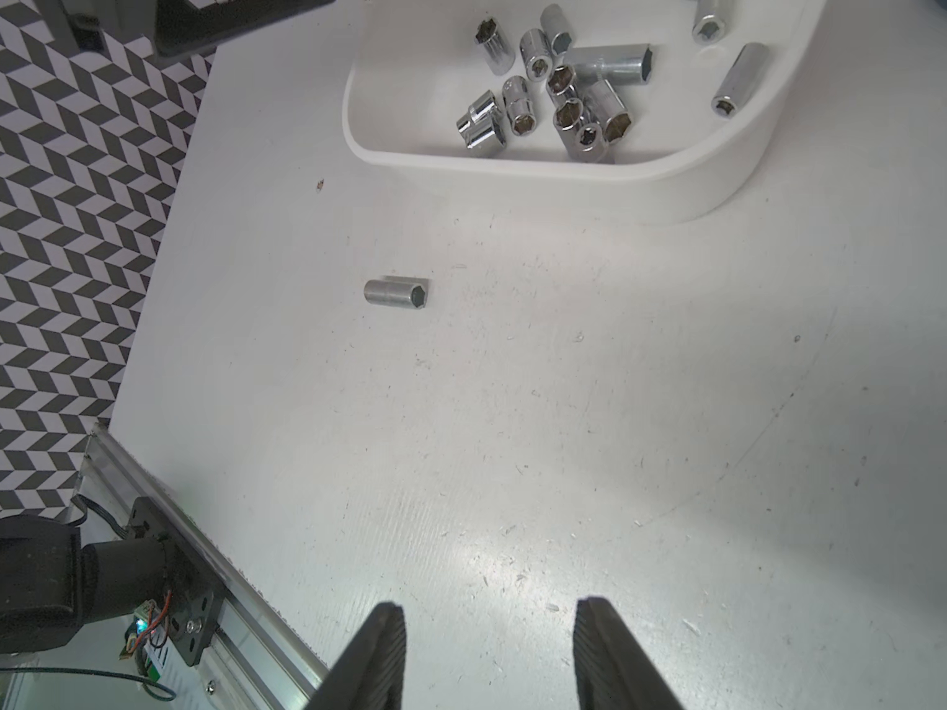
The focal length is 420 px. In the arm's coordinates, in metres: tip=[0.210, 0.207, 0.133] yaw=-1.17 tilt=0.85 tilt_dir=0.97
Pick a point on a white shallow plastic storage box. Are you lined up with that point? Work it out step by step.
White shallow plastic storage box: at (686, 157)
Spot straight below the gripper: (596, 541)
Error right in the image ~ 0.052 m
Error up in the image ~ 0.129 m
Image right, in the arm's axes = (cos(yaw), sin(yaw)) = (cos(-1.17), sin(-1.17)) = (0.390, -0.921)
Image up, in the arm's axes = (-sin(yaw), cos(yaw)) = (0.921, 0.390)
Move = error right * image right + error up * image up = 0.052 * (0.390, -0.921) + 0.129 * (0.921, 0.390) = (0.139, 0.002) m
Goal = tip + move = (0.210, 0.207) + (0.139, 0.002) = (0.349, 0.209) m
Length of the move = sqrt(0.139**2 + 0.002**2) = 0.139 m
Lined up (within 0.02 m)? 0.139 >= 0.02, so no
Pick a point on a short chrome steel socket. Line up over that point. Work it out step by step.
Short chrome steel socket: at (744, 74)
Spot straight below the gripper: (596, 541)
Error right in the image ~ 0.079 m
Error up in the image ~ 0.190 m
Image right, in the arm's axes = (cos(yaw), sin(yaw)) = (cos(-1.17), sin(-1.17)) = (0.390, -0.921)
Image up, in the arm's axes = (-sin(yaw), cos(yaw)) = (0.921, 0.390)
Move = error right * image right + error up * image up = 0.079 * (0.390, -0.921) + 0.190 * (0.921, 0.390) = (0.206, 0.001) m
Goal = tip + move = (0.210, 0.207) + (0.206, 0.001) = (0.416, 0.208) m
Length of the move = sqrt(0.206**2 + 0.001**2) = 0.206 m
Lined up to begin with (within 0.02 m)? 0.206 >= 0.02, so no
